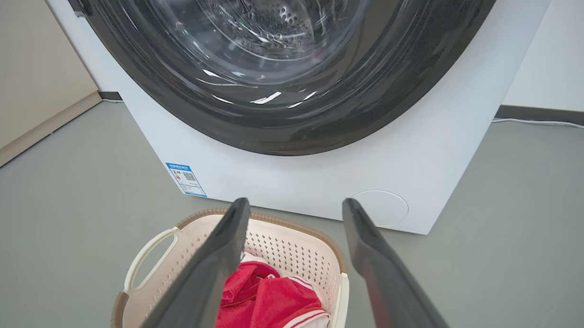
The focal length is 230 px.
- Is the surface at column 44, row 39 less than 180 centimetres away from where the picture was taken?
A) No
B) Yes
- B)
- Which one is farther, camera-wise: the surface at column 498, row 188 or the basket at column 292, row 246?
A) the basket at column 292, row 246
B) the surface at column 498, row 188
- B)
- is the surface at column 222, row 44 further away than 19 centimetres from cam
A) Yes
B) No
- A)
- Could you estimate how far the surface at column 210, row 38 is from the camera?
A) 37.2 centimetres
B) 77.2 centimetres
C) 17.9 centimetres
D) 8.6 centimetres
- A)
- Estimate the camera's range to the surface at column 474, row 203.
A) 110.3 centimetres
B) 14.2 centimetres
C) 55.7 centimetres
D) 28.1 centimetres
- C)
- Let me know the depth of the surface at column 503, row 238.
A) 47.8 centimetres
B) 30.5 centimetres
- A)
